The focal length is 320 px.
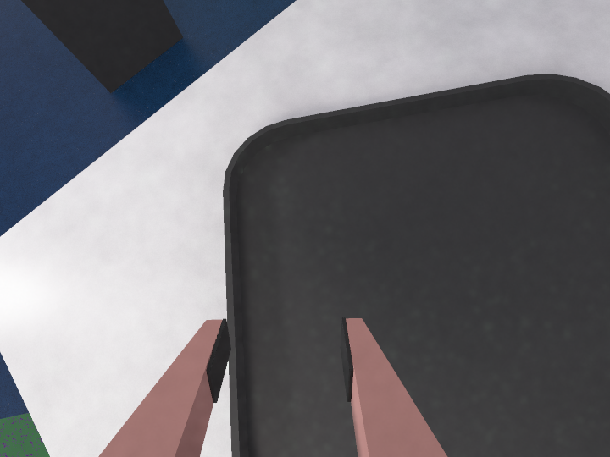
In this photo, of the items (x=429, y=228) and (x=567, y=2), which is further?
(x=567, y=2)

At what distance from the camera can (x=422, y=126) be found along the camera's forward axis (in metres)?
0.249

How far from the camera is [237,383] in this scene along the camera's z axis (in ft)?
0.629

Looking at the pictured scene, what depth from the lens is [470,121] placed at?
0.245m

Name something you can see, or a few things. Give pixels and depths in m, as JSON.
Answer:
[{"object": "tray", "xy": [428, 267], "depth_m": 0.213}]

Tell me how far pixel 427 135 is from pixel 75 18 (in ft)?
5.505

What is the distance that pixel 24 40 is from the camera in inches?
72.53

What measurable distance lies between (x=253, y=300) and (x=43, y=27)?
98.83 inches

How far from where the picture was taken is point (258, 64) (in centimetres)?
29.6

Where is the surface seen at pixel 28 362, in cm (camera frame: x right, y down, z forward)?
(-19.8, 9.6, 23.1)

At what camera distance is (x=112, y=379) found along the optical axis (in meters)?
0.219

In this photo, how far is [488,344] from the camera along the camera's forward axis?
19.4 cm

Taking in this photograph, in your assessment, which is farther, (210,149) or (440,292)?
(210,149)

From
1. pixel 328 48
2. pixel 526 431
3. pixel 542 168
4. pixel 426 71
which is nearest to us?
pixel 526 431

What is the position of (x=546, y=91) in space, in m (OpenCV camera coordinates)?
(0.180, -0.102, 0.241)

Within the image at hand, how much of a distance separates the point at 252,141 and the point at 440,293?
17.1 centimetres

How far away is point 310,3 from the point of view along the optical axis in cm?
31.3

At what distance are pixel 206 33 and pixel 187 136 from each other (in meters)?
1.720
